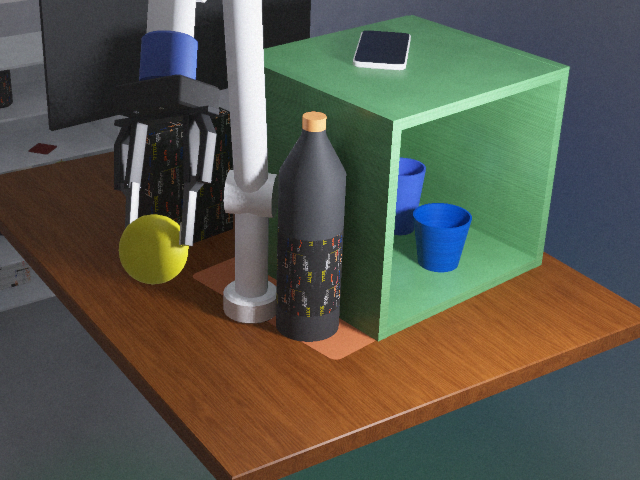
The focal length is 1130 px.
Is the cup at [437, 241] out past 300 cm from the camera?
no

How far away from the viewer does the phone at [382, 50] sit? Answer in centimetres. Leave out the unit.
163

Could you estimate how far the bottle at [310, 235] is from the camera? Answer in centimetres. Leave out the unit.
147

